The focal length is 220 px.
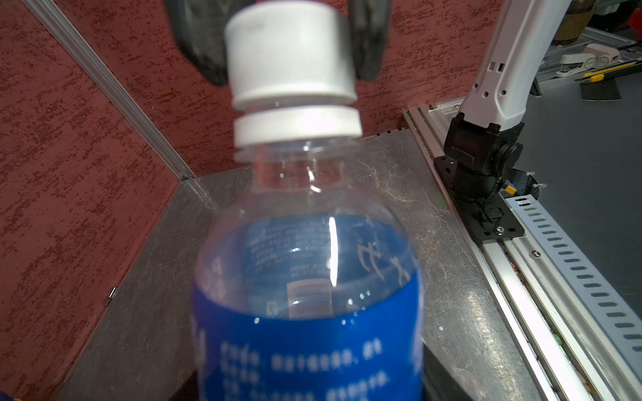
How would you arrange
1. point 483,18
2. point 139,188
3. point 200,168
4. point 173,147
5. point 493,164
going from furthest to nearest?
point 200,168, point 173,147, point 139,188, point 483,18, point 493,164

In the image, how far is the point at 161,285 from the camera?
0.475 m

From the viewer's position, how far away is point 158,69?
0.570 meters

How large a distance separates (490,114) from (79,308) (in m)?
0.791

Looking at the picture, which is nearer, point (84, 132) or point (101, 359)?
point (101, 359)

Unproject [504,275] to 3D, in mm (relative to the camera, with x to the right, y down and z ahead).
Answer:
(269, 104, 326)

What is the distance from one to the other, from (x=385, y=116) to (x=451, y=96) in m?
0.181

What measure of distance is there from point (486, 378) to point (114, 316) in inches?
25.31

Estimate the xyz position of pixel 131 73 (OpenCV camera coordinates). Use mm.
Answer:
(-479, -300, 576)

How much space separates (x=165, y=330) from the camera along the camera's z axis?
407 millimetres

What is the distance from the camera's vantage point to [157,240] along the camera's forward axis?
1.879 feet

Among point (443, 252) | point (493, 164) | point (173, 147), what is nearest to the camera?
point (493, 164)

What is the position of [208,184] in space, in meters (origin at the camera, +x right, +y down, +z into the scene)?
(-0.331, -0.041, 0.678)

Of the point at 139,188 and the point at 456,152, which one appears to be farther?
the point at 139,188

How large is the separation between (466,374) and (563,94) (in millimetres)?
635

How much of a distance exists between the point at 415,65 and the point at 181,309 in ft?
2.408

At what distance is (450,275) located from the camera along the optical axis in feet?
1.135

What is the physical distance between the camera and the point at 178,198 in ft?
2.200

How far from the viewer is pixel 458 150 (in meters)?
0.341

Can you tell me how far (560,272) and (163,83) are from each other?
2.890ft

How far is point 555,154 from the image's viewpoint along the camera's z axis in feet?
1.421

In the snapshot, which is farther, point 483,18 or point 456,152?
point 483,18

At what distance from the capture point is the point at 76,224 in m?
0.475
